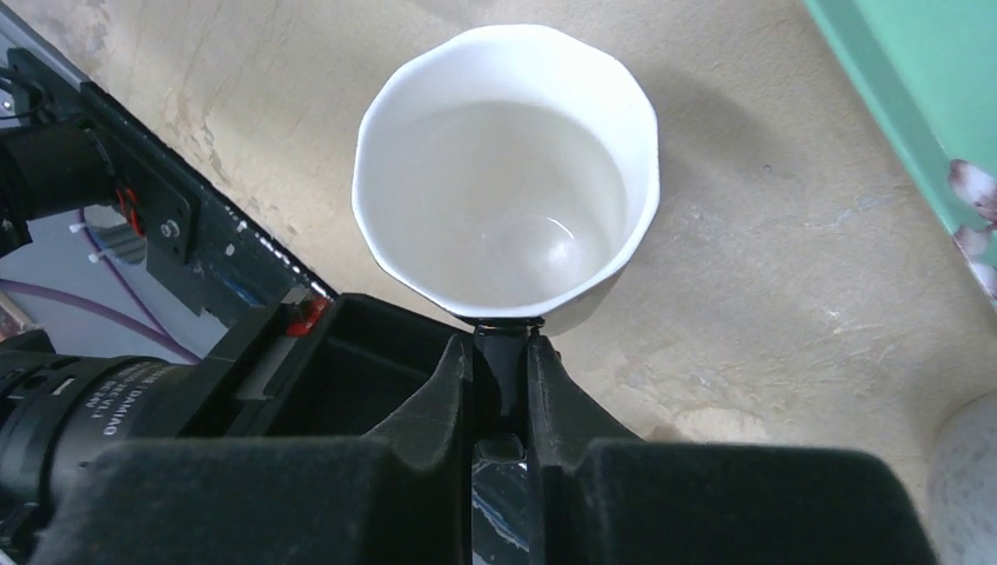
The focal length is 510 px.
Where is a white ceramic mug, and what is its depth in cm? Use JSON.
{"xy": [506, 177], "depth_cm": 16.4}
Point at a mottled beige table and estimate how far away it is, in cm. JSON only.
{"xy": [753, 294], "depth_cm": 22.3}
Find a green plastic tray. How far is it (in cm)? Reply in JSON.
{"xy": [929, 71], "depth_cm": 16.2}
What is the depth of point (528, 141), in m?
0.157
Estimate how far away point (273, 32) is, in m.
0.279
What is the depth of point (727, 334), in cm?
23.6
